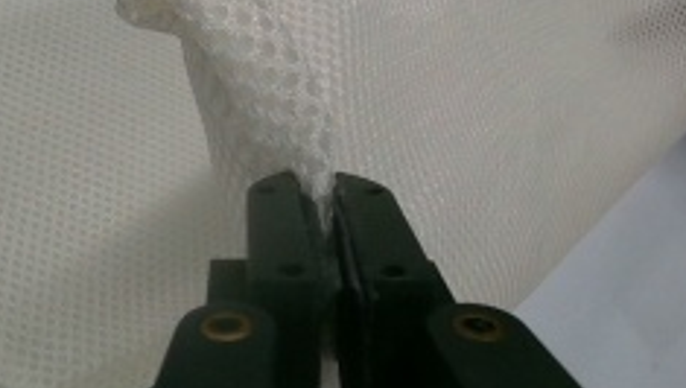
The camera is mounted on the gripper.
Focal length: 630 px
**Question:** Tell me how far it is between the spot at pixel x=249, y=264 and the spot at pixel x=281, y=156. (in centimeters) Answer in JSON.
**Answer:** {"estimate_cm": 3.9}

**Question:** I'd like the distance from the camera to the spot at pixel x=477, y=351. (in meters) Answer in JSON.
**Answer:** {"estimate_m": 0.070}

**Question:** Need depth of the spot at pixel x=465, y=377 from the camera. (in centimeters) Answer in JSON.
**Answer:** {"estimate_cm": 6.6}

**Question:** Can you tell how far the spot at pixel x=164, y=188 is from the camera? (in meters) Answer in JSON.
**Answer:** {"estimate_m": 0.240}

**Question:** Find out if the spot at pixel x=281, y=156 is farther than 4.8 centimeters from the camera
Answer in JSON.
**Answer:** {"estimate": true}

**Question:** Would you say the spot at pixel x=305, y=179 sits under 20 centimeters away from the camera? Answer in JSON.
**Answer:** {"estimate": true}

